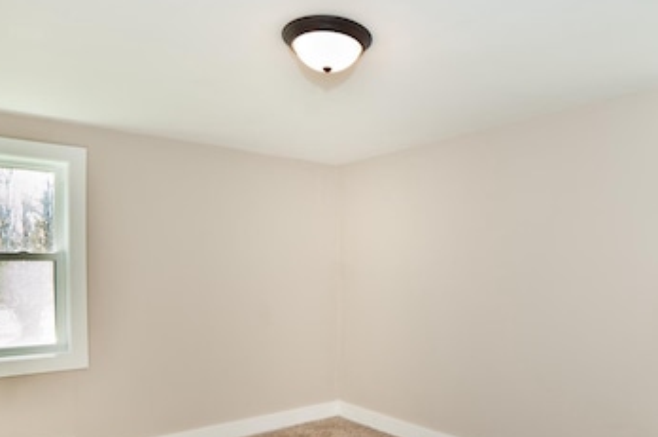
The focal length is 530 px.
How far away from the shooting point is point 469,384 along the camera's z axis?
3.64 meters

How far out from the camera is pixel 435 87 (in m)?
2.92

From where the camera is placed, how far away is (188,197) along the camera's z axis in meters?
4.32

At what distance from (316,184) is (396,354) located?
5.55 ft

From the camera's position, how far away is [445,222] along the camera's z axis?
394 centimetres

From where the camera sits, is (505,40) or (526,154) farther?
(526,154)

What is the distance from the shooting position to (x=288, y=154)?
15.3 ft

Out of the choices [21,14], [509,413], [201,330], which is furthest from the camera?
[201,330]

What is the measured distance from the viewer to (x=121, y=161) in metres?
4.08

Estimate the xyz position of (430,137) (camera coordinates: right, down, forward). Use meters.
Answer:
(0.77, -0.59, 3.96)

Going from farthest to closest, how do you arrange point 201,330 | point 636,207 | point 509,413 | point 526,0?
point 201,330
point 509,413
point 636,207
point 526,0

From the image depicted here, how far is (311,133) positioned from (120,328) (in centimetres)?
194

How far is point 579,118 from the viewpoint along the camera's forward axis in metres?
3.09

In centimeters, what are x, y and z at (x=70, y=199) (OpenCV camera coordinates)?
(-167, -10, 389)

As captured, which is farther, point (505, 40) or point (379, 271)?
point (379, 271)

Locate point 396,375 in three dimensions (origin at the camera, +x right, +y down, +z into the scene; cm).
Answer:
(57, 131, 429)

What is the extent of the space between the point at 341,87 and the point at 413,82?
1.30 ft

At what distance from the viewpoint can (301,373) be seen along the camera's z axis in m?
4.71

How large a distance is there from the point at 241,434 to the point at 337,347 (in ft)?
3.73

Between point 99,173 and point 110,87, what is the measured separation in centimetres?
101

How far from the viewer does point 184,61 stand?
108 inches

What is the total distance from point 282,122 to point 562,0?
2.11 metres

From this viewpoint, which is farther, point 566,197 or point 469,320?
point 469,320
